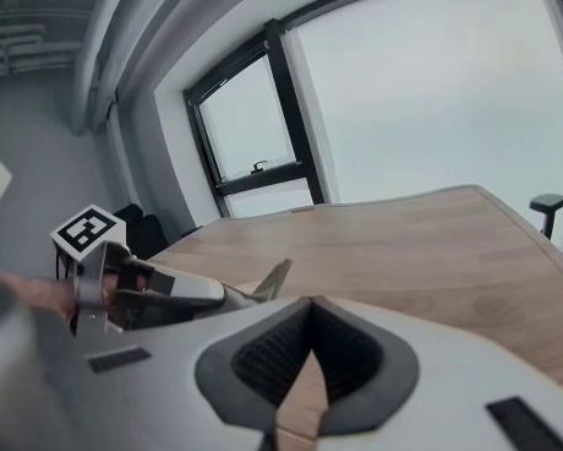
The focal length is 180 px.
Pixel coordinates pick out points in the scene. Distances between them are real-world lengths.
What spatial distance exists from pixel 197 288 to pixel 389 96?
1.049 m

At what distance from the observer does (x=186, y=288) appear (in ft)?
0.562

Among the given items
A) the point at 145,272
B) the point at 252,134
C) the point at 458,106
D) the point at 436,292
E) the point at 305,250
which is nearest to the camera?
the point at 145,272

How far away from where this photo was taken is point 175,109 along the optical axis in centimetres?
121.8

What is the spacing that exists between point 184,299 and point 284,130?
3.713 feet

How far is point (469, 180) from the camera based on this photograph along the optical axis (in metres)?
0.632

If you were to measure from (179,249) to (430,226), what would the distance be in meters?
0.988

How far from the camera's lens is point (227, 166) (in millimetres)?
1447

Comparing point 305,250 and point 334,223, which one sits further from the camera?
point 334,223

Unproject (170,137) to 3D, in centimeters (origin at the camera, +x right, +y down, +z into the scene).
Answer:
(-85.0, -62.9, 121.6)

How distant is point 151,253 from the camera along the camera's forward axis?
128.0cm

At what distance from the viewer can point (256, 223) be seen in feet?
2.784

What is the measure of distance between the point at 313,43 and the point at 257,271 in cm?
116.4

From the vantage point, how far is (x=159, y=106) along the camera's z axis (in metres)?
1.116

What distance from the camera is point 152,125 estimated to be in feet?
3.968

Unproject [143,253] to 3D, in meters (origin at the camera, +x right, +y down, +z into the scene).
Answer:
(-1.029, 0.222, 1.254)

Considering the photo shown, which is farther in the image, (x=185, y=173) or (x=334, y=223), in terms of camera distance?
(x=185, y=173)

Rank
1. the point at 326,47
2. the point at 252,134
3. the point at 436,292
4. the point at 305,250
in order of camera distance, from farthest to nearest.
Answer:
the point at 252,134 → the point at 326,47 → the point at 305,250 → the point at 436,292

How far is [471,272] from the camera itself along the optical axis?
199 mm

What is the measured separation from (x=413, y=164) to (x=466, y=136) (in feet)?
1.034

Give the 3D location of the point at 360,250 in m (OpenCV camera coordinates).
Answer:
(0.173, 0.058, 0.384)

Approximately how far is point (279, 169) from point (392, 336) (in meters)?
1.154

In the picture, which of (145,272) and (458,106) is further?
(458,106)
